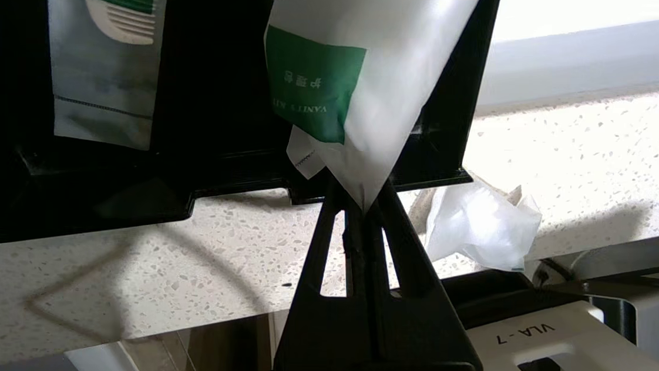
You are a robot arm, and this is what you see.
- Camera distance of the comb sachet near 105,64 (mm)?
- 155 mm.
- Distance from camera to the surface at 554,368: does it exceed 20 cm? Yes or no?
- Yes.
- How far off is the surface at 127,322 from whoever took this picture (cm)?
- 24.6 cm.
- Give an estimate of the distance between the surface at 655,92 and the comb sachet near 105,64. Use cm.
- 30.9 cm.
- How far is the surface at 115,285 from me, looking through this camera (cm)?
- 22.7 cm.
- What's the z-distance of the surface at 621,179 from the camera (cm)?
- 27.2 cm.
